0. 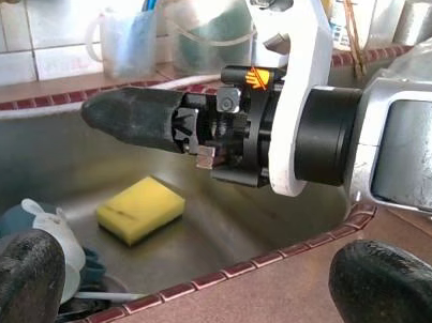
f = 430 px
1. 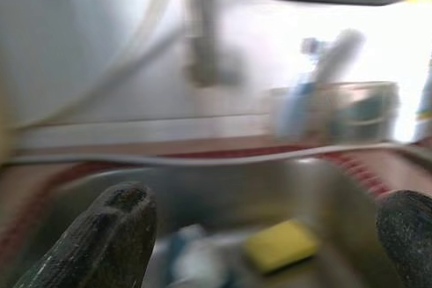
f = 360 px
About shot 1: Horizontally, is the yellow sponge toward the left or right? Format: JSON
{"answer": "right"}
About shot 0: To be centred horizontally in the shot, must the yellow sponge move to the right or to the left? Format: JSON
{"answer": "right"}
